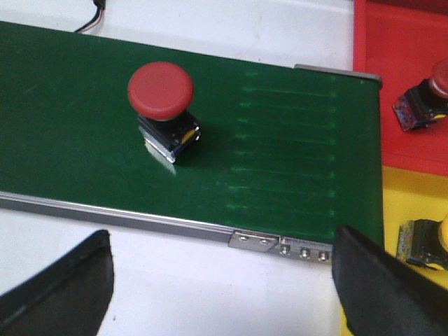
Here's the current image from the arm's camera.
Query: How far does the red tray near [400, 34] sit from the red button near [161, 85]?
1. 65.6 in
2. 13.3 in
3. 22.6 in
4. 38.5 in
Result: 2. 13.3 in
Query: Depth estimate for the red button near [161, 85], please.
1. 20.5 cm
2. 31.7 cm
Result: 1. 20.5 cm
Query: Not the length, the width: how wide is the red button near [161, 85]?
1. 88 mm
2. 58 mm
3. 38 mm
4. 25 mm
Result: 3. 38 mm
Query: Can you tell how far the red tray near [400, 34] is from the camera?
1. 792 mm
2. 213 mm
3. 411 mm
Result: 3. 411 mm
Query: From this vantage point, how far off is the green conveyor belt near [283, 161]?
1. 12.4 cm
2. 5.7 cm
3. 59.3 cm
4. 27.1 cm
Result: 4. 27.1 cm
